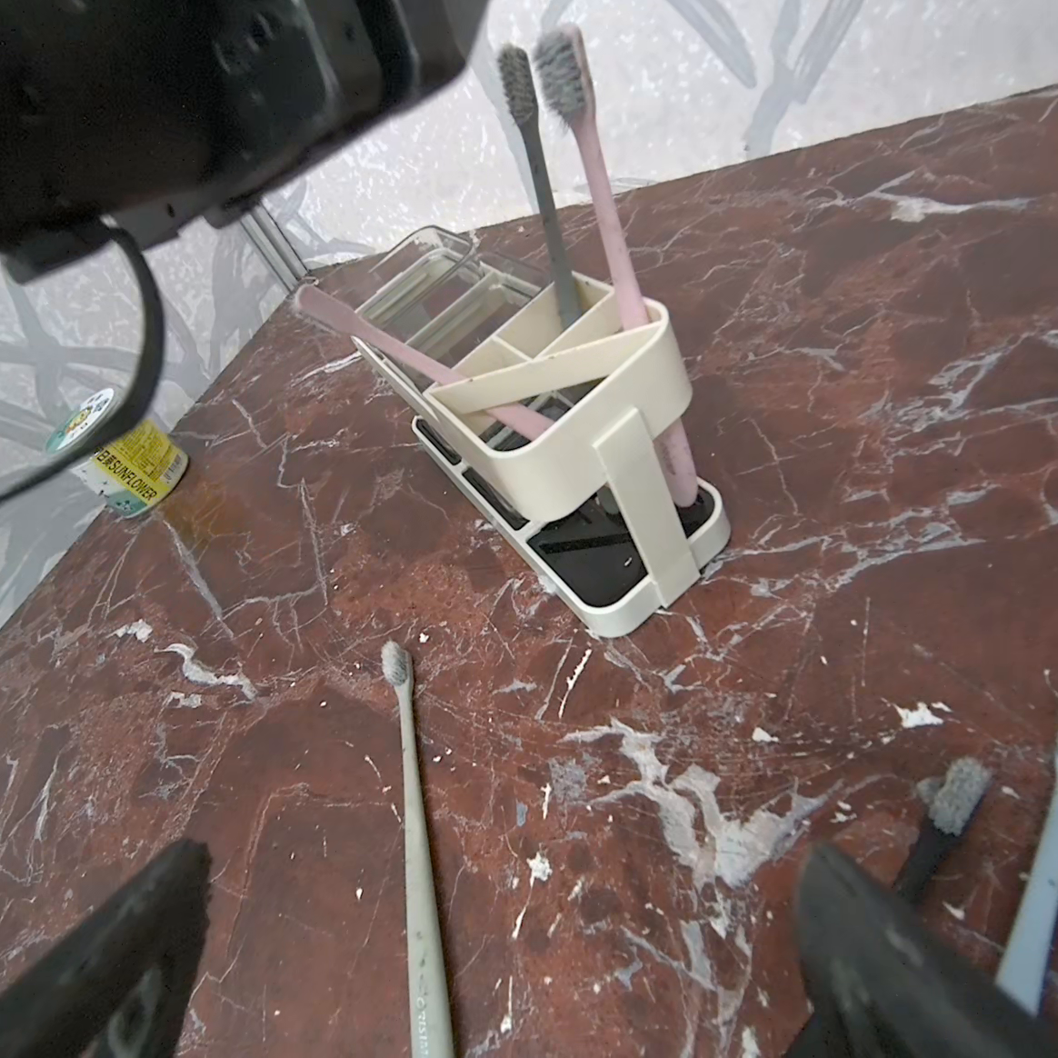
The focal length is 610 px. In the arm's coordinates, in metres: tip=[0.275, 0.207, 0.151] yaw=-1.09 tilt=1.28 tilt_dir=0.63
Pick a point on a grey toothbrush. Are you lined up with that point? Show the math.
Grey toothbrush: at (567, 287)
Where the gripper would land, going straight down: (706, 1017)
Offset right in the image ≈ 0.018 m (as if seen from straight overhead; perspective puts the point's pixel left of the landing spot)
Offset up in the image ≈ 0.209 m
Image right, in the arm's axes = (cos(yaw), sin(yaw)) = (cos(-1.09), sin(-1.09)) = (0.462, -0.887)
Image up, in the arm's axes = (-sin(yaw), cos(yaw)) = (0.887, 0.462)
Move = offset right × image right + offset up × image up = 0.018 × (0.462, -0.887) + 0.209 × (0.887, 0.462) = (0.194, 0.081) m
Target = tip + move = (0.275, 0.207) + (0.194, 0.081) = (0.469, 0.288) m
Length of the move = √(0.194² + 0.081²) = 0.210 m
Lined up (within 0.02 m)? 0.210 ≥ 0.02, so no
